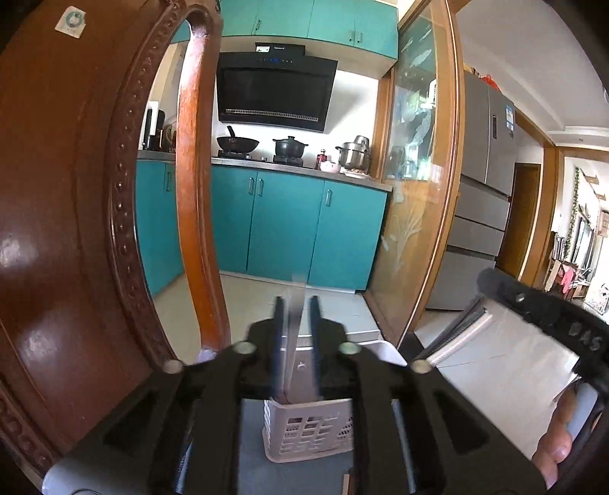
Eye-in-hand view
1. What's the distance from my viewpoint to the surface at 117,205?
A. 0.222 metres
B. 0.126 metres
B
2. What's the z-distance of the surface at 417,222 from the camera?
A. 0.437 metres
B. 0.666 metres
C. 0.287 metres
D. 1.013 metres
D
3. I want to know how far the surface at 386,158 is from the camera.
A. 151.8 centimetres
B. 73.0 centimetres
A
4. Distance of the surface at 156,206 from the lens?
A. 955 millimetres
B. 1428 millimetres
A
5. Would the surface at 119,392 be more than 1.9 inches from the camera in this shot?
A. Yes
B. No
A
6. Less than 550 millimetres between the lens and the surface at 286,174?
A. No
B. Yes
A
